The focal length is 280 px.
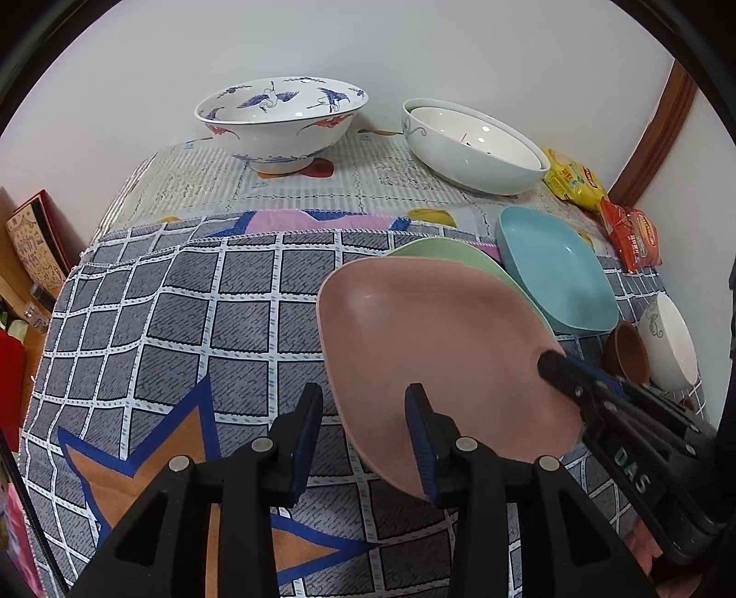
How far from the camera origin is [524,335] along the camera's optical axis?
0.146 metres

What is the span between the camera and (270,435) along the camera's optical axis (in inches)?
3.09

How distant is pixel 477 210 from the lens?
0.224 m

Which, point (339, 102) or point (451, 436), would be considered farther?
point (339, 102)

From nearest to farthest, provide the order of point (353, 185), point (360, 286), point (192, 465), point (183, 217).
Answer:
point (192, 465)
point (360, 286)
point (183, 217)
point (353, 185)

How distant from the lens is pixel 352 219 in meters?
0.189

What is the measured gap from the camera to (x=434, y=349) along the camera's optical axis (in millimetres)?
140

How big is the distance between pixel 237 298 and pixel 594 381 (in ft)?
0.636

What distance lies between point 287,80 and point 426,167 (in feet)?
0.619

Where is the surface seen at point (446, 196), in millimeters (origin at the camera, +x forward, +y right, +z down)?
(242, 79, -116)

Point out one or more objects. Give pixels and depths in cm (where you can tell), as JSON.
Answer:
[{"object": "plain white wall", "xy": [414, 46]}, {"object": "worktop", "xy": [138, 350], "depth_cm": 11.2}, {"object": "pink plate", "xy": [428, 341], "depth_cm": 14.1}, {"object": "blue-patterned bowl", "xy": [281, 124], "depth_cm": 15.5}, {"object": "pale printed sheet", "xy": [368, 180], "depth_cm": 23.6}]

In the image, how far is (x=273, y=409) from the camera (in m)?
0.128

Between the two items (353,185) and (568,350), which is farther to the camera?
(353,185)

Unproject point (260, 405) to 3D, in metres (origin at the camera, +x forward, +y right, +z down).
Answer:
(0.127, -0.050, 0.043)

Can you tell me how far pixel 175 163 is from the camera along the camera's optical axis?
22.8 centimetres

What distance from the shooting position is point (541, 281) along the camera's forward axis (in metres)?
0.198

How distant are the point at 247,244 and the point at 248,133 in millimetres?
86

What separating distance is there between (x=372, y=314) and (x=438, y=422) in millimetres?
68
